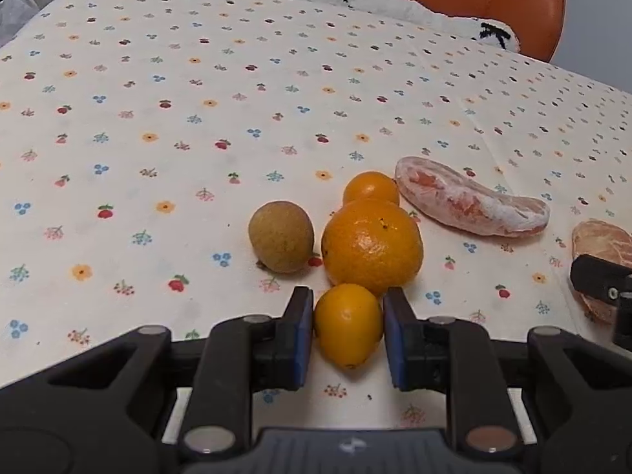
How wide must the gripper open to fit around the brown round fruit near [278, 229]?

1 in.

Depth to the brown round fruit near [278, 229], please.

7 in.

What's the camera depth reading for the big orange near [372, 247]?

7 in.

